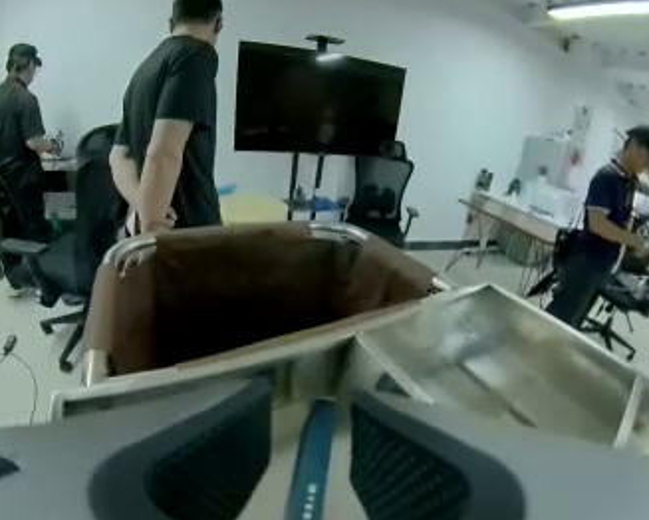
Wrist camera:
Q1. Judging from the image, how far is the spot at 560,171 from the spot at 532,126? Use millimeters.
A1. Best guess: 615mm.

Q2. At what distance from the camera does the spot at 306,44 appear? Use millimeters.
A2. Approximately 1927mm.

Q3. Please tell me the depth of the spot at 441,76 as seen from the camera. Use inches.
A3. About 90.5in from the camera.

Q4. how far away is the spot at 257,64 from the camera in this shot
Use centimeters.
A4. Estimated at 170.6cm.

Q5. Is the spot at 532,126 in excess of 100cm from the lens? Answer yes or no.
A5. yes

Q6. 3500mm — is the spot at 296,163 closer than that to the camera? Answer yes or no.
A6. yes

